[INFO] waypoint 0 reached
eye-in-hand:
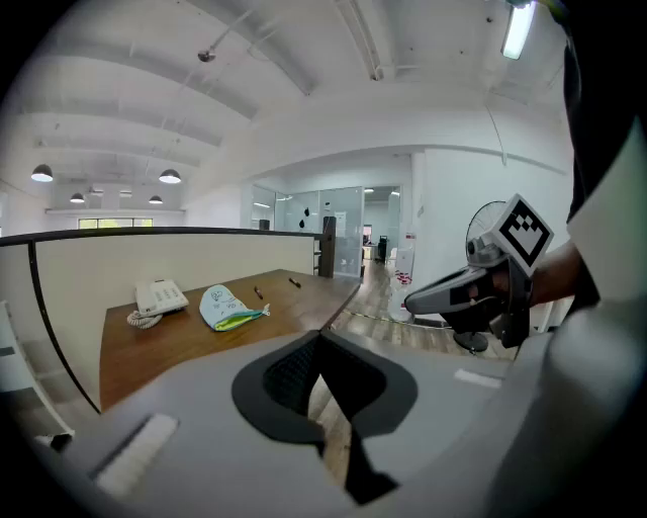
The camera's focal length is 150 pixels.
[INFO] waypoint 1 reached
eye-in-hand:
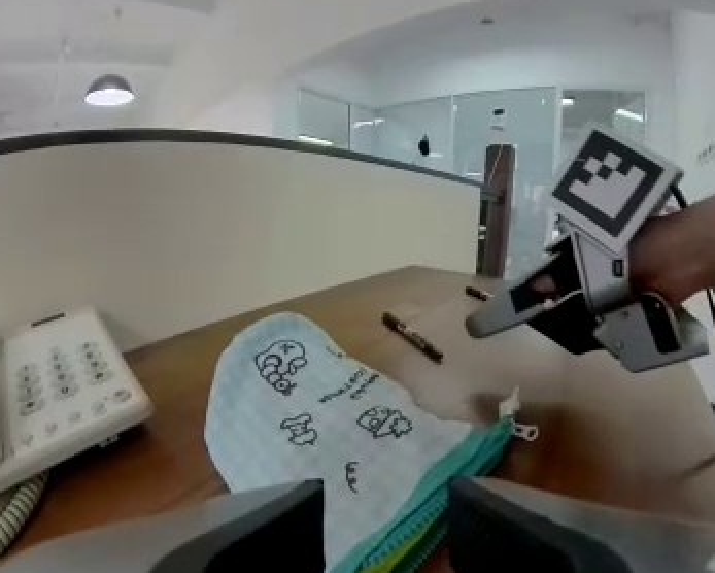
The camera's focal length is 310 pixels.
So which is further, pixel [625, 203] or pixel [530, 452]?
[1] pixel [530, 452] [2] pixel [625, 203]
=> 1
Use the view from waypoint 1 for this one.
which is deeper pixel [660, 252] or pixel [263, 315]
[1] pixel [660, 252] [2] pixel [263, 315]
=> 2
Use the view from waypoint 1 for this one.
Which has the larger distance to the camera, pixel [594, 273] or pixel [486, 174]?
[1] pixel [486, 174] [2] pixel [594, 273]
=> 1
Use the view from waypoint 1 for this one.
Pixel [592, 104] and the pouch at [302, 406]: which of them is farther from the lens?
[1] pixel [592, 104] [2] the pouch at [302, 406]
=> 1
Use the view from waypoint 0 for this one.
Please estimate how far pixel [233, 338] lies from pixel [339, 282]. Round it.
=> 2 ft.
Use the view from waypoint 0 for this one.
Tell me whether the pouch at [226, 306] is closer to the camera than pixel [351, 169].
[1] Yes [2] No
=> 1
